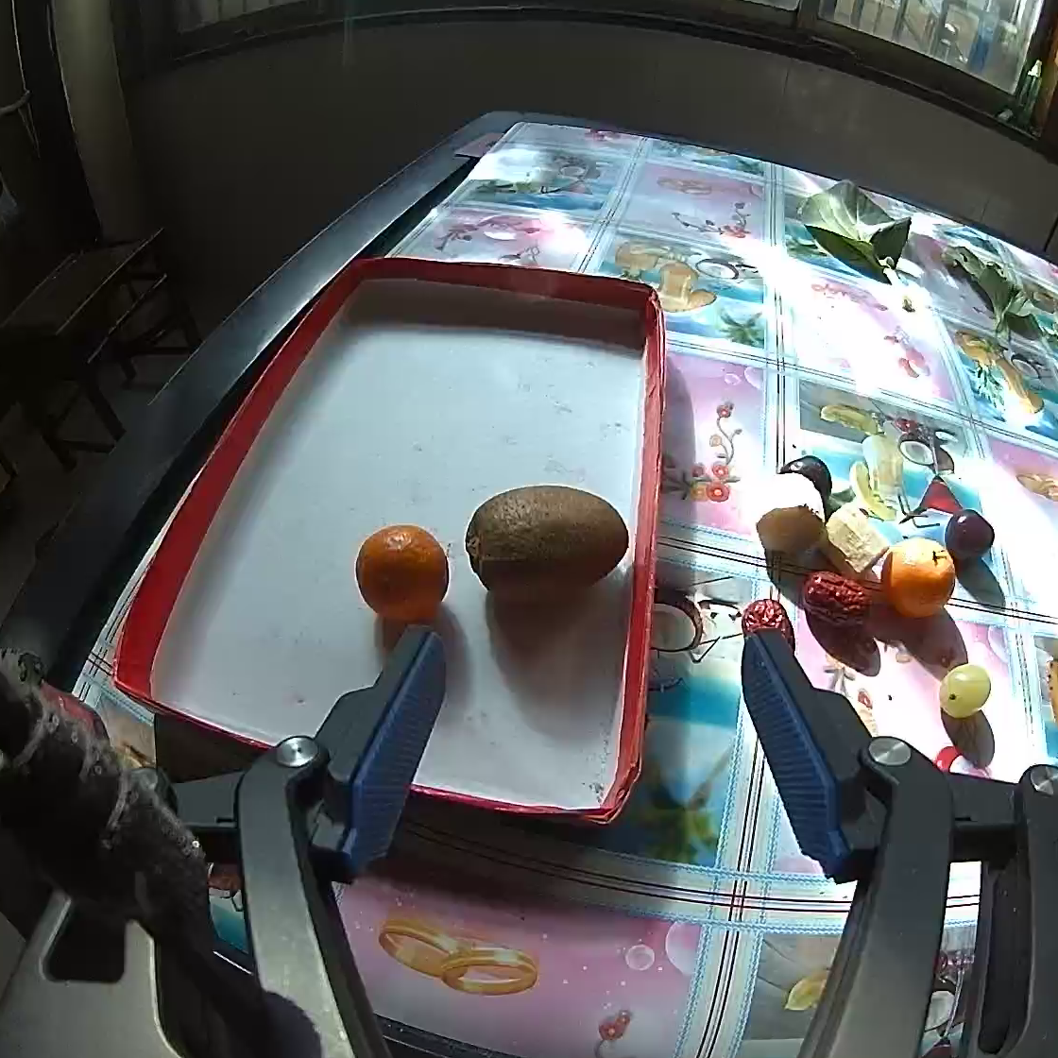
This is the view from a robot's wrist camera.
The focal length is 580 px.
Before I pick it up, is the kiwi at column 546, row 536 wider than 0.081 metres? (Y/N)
N
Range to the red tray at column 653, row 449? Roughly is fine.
26 centimetres.
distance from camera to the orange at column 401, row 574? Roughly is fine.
It's roughly 20 centimetres from the lens.
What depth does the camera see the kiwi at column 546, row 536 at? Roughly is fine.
Somewhere near 21 centimetres.
